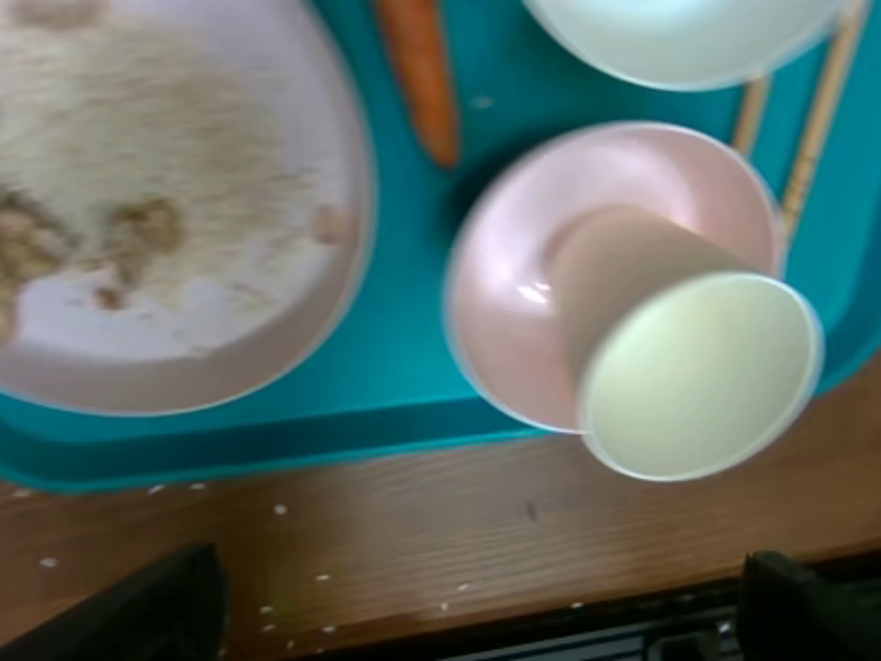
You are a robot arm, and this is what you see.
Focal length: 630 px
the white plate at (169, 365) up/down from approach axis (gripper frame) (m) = 0.05 down
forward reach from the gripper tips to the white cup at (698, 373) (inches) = 4
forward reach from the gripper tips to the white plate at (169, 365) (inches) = 6
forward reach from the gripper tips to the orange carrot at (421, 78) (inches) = 6
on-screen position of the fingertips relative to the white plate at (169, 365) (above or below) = below
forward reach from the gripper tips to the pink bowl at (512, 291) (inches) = 7
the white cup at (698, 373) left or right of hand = right
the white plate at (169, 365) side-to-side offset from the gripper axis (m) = 0.13 left
